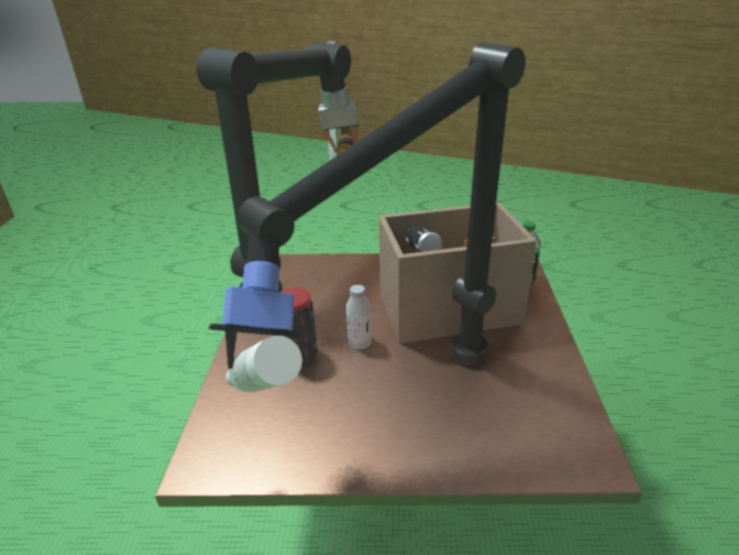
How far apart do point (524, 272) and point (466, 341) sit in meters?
0.204

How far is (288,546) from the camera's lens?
150.7 centimetres

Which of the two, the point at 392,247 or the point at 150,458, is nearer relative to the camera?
the point at 392,247

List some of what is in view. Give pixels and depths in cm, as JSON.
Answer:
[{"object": "can", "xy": [423, 239], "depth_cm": 113.9}, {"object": "bottle", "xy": [265, 365], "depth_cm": 66.1}]

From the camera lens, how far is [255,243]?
0.799m

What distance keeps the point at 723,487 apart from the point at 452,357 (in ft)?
3.619

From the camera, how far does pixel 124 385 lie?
2.079 metres

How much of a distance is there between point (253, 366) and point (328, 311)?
66.1 centimetres

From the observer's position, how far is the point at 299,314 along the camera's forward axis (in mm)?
1086

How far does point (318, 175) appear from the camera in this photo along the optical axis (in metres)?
0.815

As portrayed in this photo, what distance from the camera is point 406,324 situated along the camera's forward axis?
1.179 metres

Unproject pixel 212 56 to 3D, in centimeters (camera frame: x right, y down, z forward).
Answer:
(-30.3, -42.8, 106.7)

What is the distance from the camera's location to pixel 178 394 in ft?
6.651

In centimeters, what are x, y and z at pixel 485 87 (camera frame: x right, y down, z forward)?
(18.1, -29.6, 83.6)

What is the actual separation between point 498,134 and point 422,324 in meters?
0.464

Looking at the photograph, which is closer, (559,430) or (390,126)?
(390,126)

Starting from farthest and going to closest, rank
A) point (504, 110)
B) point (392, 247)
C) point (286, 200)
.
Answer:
point (392, 247), point (504, 110), point (286, 200)

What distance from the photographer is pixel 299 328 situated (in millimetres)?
1103
